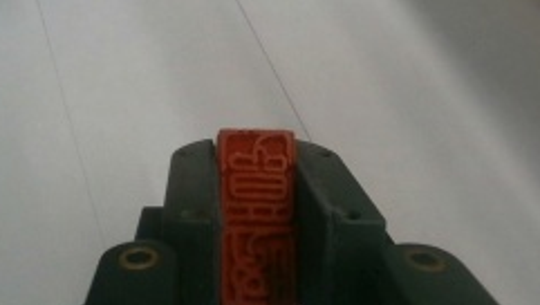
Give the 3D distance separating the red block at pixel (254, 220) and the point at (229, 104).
0.123 m
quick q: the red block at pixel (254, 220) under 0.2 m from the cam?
Yep.
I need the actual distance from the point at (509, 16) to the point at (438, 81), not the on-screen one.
0.062 m
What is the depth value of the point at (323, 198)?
Roughly 0.084 m from the viewpoint.
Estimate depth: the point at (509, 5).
I'd say 0.265 m.
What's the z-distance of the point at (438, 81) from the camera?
0.235 m from the camera.
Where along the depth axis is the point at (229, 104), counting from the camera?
0.212 m.
